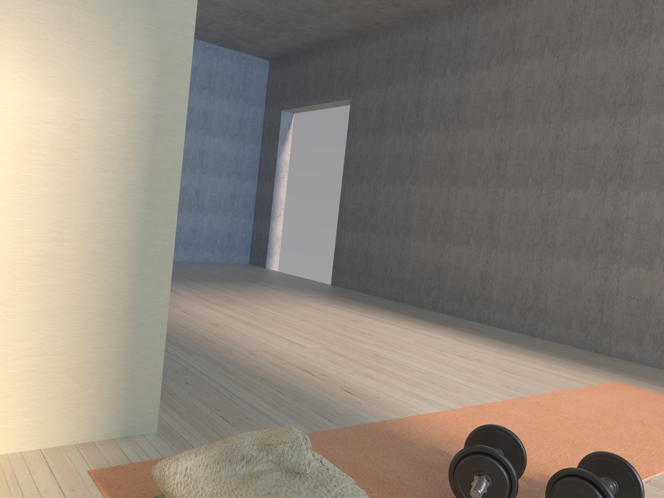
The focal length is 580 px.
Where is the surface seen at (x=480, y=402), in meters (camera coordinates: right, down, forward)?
(0.64, 0.66, 2.49)

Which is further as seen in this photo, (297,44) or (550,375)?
(297,44)

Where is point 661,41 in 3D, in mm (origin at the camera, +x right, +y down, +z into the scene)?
(2135, -1344, 3731)

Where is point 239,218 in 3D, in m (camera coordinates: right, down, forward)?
(-1.24, -0.41, 7.74)

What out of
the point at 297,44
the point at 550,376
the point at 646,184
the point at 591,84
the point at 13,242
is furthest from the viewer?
the point at 297,44

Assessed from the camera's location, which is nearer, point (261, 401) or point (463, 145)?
point (261, 401)

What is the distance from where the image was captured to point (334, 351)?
10.3 ft

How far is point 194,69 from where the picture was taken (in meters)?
7.16

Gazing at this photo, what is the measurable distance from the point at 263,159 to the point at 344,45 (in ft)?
6.54

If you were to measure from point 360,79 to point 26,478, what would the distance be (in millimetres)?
5433

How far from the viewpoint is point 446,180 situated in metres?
5.13

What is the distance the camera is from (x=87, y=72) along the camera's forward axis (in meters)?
1.56

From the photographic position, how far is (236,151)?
762 cm

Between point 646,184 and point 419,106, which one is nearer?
point 646,184

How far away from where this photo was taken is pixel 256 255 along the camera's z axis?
25.4ft

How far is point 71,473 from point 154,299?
516 millimetres

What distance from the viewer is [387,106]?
19.1 feet

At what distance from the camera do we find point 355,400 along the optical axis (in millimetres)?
2323

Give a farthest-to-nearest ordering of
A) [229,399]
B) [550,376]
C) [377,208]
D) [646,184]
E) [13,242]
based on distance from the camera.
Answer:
[377,208], [646,184], [550,376], [229,399], [13,242]

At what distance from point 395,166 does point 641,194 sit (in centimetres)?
241

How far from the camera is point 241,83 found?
24.8 feet

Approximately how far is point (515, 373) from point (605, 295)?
125 centimetres

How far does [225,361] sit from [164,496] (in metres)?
1.50
